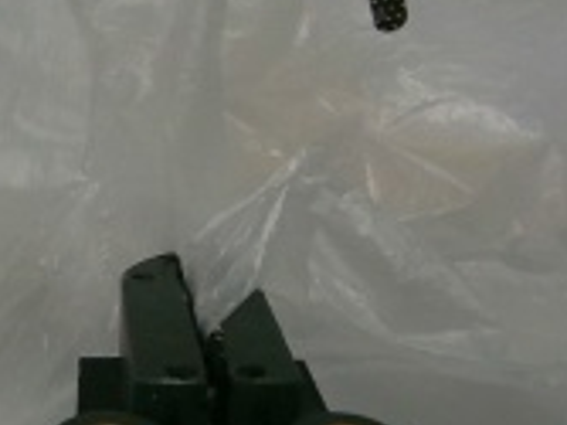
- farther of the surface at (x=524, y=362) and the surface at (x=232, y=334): surface at (x=524, y=362)
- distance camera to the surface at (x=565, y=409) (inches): 7.5
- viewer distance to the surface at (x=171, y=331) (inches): 3.3
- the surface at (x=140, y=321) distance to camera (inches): 3.3
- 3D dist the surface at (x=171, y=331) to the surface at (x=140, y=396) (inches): 0.4
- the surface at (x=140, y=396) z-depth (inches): 2.9
